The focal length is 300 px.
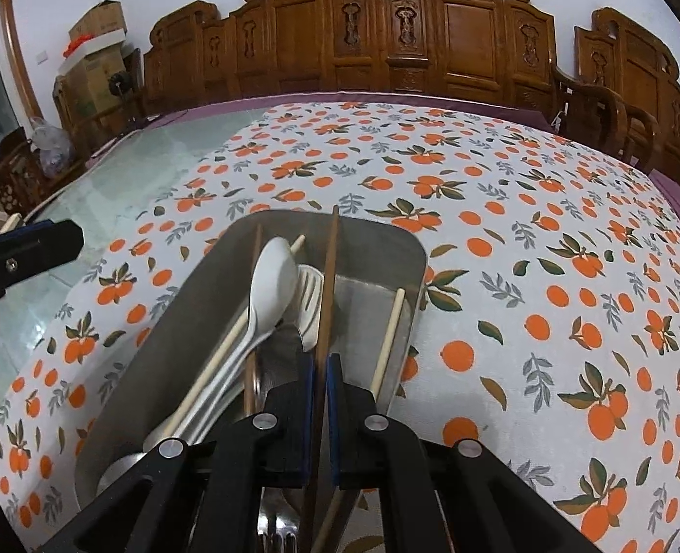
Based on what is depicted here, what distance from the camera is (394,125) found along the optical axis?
1.393ft

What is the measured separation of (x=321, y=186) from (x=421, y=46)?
1017 millimetres

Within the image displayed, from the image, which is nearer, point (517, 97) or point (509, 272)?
point (509, 272)

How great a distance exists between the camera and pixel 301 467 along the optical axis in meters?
0.064

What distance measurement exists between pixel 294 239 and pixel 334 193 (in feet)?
0.391

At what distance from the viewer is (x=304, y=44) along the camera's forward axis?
985 millimetres

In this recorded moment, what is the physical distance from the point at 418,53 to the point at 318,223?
112.2 centimetres

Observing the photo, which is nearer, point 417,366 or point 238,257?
point 417,366

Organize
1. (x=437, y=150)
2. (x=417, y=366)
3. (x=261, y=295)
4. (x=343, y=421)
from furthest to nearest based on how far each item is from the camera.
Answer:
(x=437, y=150) > (x=417, y=366) > (x=261, y=295) > (x=343, y=421)

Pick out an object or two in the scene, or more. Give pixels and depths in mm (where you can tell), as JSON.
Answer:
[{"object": "white plastic spoon", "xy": [272, 282], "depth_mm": 147}, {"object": "steel tray", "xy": [160, 349], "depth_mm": 136}, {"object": "orange-print tablecloth", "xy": [540, 262], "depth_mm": 211}, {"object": "dark brown chopstick", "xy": [327, 273]}, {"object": "white fork", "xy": [310, 291], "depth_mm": 172}]

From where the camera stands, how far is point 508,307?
186 mm

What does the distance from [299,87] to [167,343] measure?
1.289m

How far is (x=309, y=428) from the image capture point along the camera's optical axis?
7.6 cm

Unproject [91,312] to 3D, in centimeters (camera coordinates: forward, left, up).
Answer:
(21.3, 23.7, -3.1)

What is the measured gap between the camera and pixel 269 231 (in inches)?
7.64

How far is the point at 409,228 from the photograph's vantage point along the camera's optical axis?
24.7 centimetres

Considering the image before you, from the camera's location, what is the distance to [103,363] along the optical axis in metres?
0.176

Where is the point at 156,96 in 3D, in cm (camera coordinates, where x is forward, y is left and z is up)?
(130.6, 106.4, 110.1)
